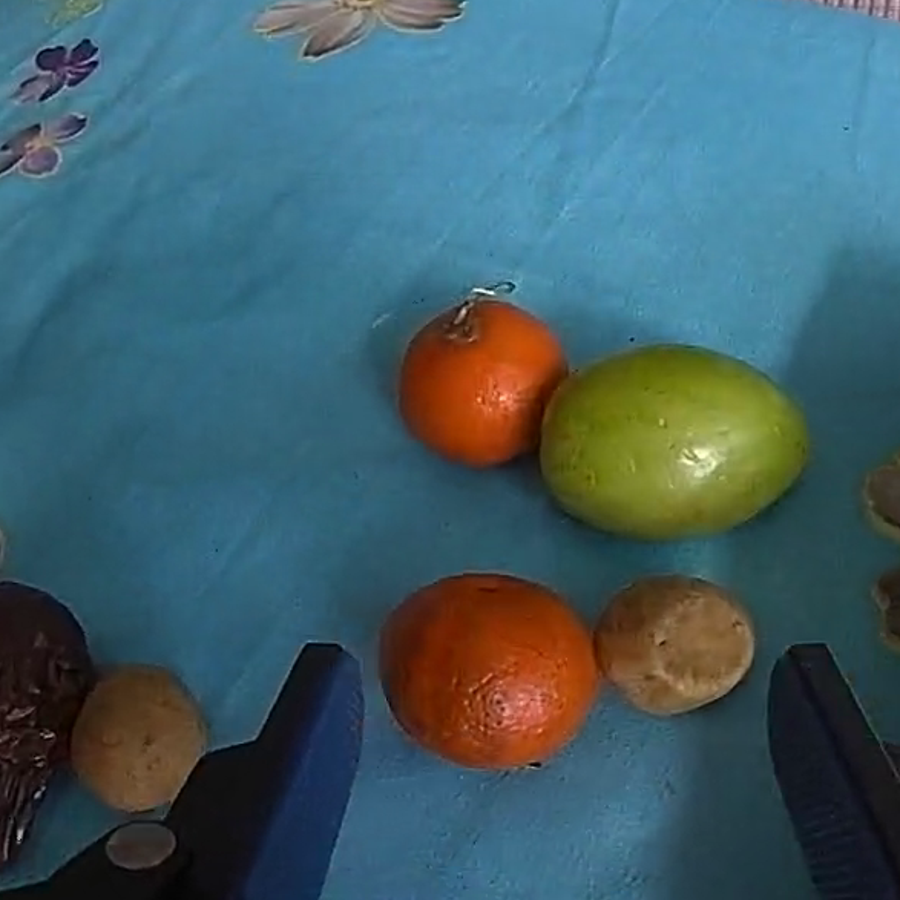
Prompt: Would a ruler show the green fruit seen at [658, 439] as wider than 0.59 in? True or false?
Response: True.

